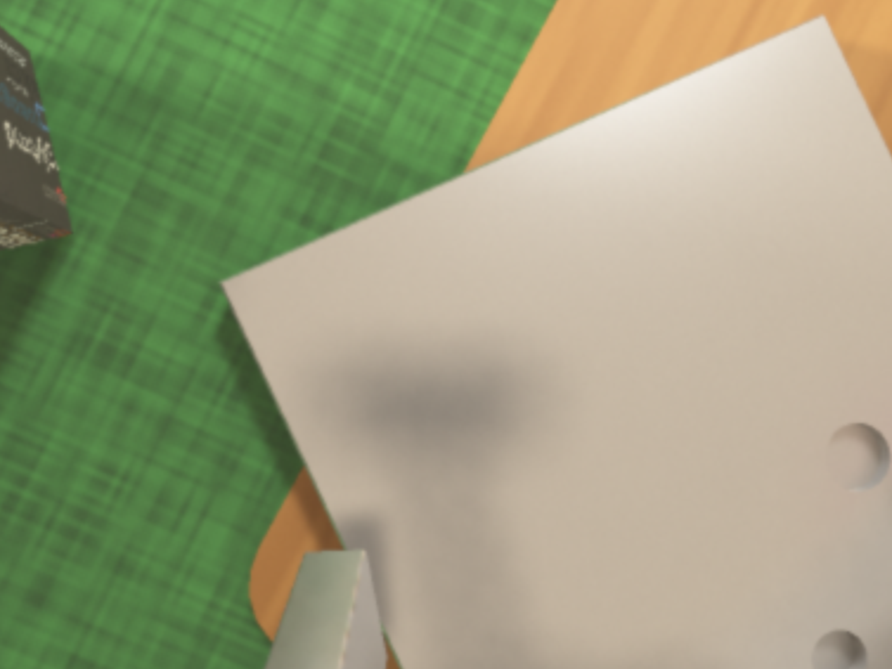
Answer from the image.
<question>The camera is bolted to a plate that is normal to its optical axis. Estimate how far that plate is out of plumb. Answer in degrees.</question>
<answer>86</answer>
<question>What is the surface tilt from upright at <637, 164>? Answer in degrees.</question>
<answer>90</answer>
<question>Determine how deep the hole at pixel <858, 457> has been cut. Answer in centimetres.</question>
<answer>0.4</answer>
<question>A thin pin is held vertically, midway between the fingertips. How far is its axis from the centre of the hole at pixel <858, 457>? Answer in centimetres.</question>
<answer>3.1</answer>
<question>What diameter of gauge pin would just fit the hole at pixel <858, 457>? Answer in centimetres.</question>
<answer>1.1</answer>
